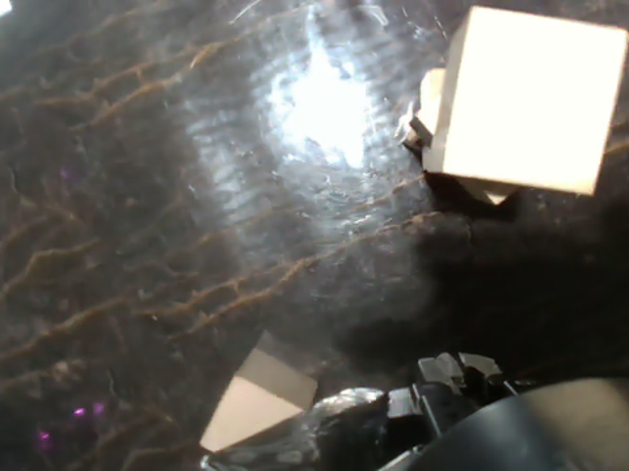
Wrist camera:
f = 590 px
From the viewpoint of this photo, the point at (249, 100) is 15.0 inches away.
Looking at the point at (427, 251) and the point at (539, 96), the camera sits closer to the point at (539, 96).
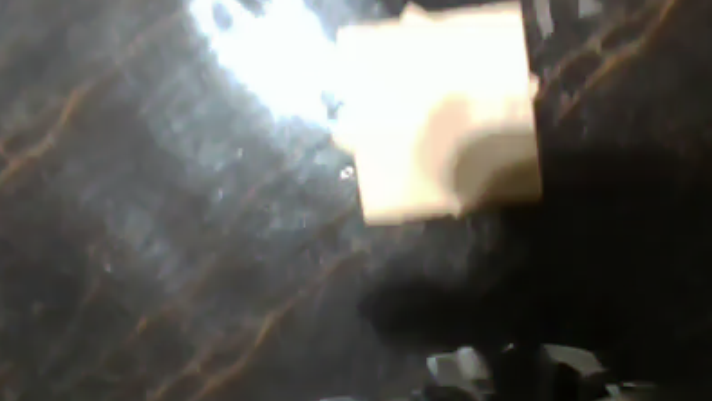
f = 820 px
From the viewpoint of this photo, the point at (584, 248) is 15.2 inches away.
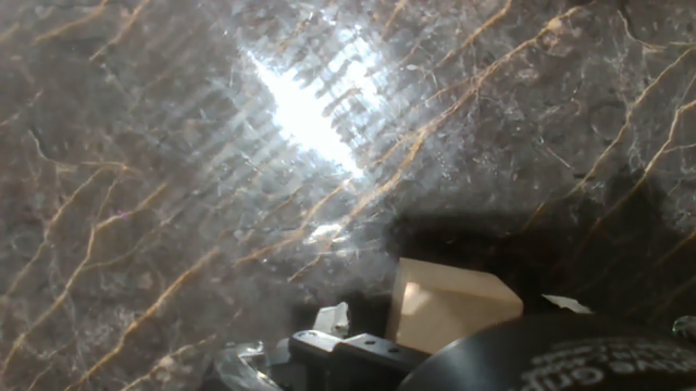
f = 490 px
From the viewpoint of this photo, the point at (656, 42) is 9.6 inches away.
